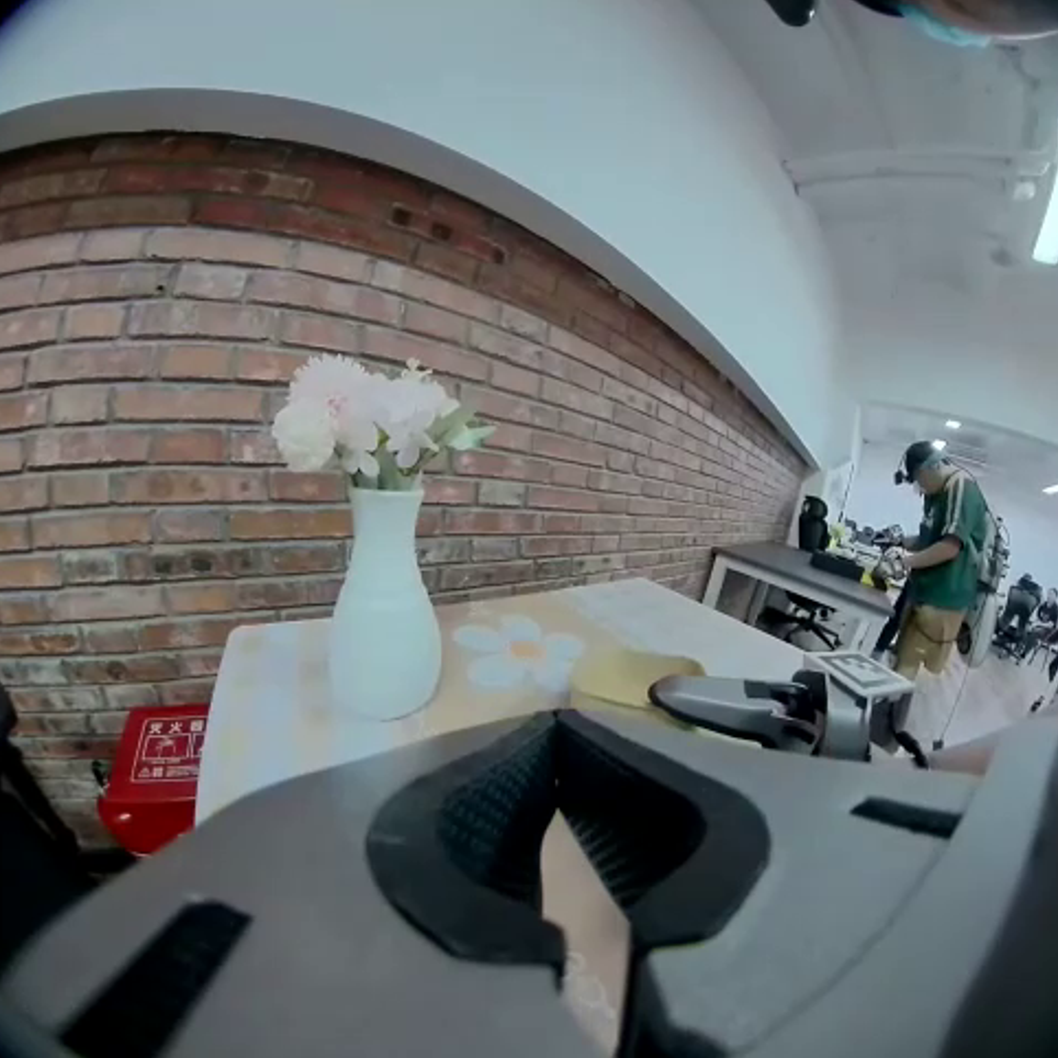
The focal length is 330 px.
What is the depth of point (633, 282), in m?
0.62
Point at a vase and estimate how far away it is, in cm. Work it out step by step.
Pixel: (383, 657)
Edge pixels: (336, 603), (429, 603)
Apparent size = 429 - 336 = 93 px
True size ≈ 7.8 cm
Distance from the camera = focal length × true size / apparent size = 330 × 7.8 / 93 = 27.7 cm
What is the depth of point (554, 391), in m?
0.70
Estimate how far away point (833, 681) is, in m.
0.18
